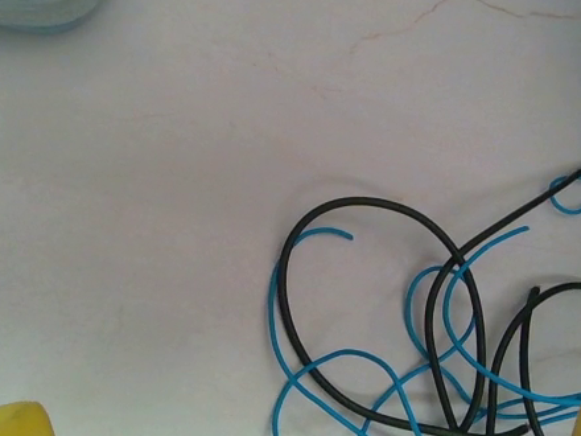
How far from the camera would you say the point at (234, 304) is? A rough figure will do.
around 18 cm
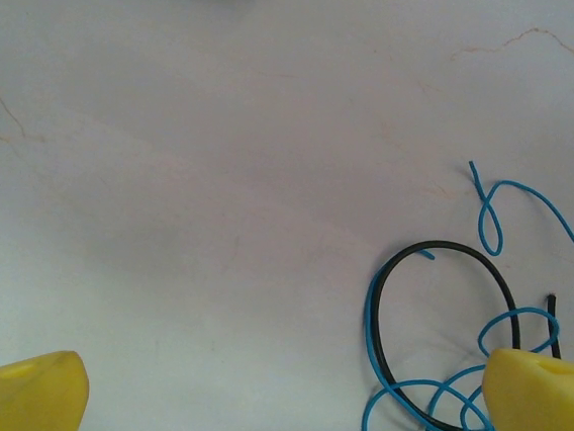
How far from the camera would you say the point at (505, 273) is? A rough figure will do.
around 19 cm
